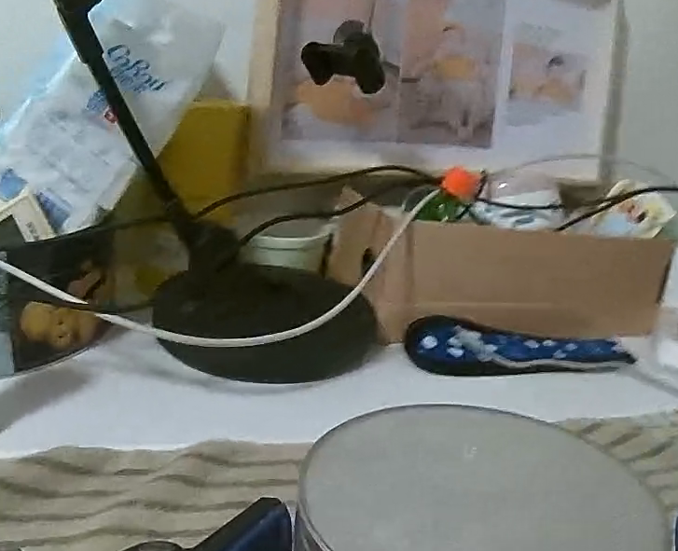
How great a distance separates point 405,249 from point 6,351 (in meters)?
0.286

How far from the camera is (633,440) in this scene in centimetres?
40.2

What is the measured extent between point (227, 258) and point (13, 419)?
0.177m

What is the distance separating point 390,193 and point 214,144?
0.486 ft

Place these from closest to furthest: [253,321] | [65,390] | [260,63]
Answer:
[65,390] < [253,321] < [260,63]

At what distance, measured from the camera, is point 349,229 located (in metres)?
0.580

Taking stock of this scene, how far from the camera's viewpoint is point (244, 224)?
586 millimetres

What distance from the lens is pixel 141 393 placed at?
414mm

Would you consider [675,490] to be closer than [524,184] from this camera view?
Yes

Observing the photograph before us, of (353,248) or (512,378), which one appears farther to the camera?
(353,248)

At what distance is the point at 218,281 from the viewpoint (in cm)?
51.6

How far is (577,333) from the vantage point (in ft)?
1.873

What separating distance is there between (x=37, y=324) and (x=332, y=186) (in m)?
0.273

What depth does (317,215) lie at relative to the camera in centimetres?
59.7

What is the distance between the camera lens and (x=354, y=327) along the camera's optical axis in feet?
1.611

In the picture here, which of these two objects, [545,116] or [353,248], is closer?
[353,248]

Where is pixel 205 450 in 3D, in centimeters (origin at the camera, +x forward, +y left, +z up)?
(34.9, 7.1, -8.8)

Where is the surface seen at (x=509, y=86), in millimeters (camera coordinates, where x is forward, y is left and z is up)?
(651, -160, 187)

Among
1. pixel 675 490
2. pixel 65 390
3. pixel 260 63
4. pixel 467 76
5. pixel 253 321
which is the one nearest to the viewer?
pixel 675 490

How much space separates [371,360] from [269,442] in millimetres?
138

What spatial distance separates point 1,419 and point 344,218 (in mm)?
331

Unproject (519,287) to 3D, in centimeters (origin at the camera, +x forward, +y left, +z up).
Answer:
(54.1, -14.3, -0.9)

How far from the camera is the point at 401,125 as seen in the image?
0.619 m
